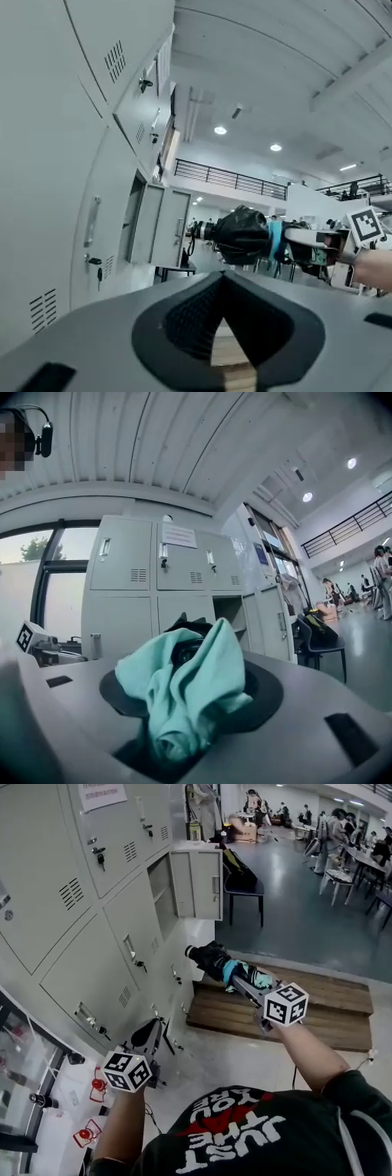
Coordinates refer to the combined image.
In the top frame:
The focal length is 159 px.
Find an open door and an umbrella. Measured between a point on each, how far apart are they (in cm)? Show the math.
Open door: at (161, 227), depth: about 81.5 cm
Umbrella: at (244, 235), depth: about 32.5 cm
Difference across the image: about 36.0 cm
Depth difference = 81.5 - 32.5 = 49.0 cm
Distance = sqrt(difference across the image^2 + depth difference^2) = sqrt(36.0^2 + 49.0^2) = 60.8 cm
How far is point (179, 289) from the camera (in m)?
0.081
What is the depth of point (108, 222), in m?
0.397
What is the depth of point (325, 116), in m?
1.820
